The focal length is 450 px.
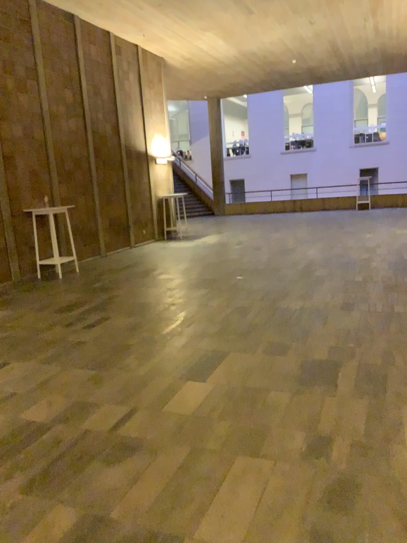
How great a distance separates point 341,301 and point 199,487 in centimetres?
321

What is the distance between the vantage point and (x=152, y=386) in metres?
3.24

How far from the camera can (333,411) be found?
2.73 metres

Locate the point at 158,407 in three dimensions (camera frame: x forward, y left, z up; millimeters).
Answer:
(2930, 282, -915)

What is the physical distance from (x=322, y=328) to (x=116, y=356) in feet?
6.11

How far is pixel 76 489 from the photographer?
218 centimetres

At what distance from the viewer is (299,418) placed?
8.82 ft

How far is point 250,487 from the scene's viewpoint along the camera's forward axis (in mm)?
2111

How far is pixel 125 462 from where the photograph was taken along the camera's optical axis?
7.77 ft

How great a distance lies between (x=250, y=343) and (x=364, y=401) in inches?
49.7

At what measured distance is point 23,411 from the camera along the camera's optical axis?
9.91 feet

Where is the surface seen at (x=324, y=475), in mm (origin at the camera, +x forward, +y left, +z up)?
(2164, -581, -999)

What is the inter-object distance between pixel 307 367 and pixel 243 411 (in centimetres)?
80

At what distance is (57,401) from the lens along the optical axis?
10.3ft

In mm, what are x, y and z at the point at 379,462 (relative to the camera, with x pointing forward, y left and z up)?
(2227, -868, -966)

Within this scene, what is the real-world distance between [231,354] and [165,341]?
0.71 meters

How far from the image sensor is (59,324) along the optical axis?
16.1 feet
